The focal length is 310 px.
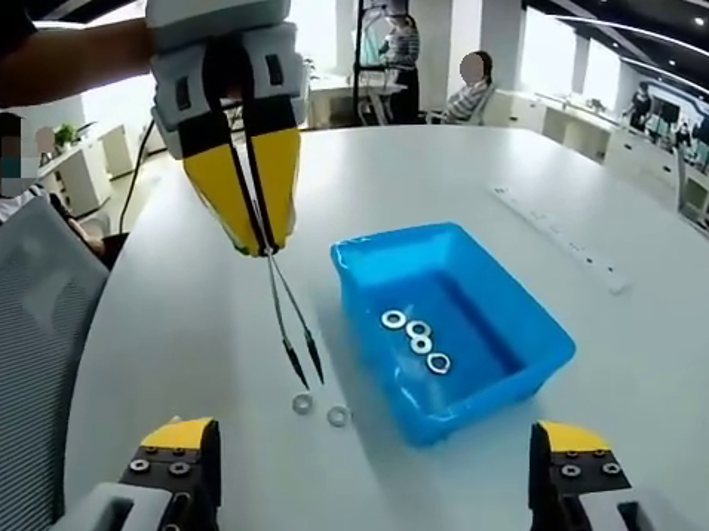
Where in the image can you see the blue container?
(543,353)

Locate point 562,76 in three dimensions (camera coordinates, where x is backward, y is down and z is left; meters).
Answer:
(-3.503, -3.120, -3.212)

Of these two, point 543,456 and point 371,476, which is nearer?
point 543,456

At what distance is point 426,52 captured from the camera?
11.285ft

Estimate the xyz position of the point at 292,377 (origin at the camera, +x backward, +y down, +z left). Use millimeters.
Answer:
(-215, 80, 46)

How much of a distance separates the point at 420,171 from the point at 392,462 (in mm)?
480

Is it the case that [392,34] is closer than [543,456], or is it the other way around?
[543,456]

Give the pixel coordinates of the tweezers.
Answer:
(313, 352)

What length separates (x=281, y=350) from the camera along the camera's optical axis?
0.234 meters

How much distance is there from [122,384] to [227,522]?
15.1cm

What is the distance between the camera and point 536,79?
350.5cm

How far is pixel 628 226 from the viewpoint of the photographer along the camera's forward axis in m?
0.405

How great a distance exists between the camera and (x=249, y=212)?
111mm

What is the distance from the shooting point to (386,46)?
1.762 metres

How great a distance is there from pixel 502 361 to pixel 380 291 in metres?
0.123

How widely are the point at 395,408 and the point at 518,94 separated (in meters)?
3.819

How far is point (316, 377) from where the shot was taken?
21.5 centimetres

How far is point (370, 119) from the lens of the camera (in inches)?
92.56

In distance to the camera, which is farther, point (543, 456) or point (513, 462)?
point (513, 462)
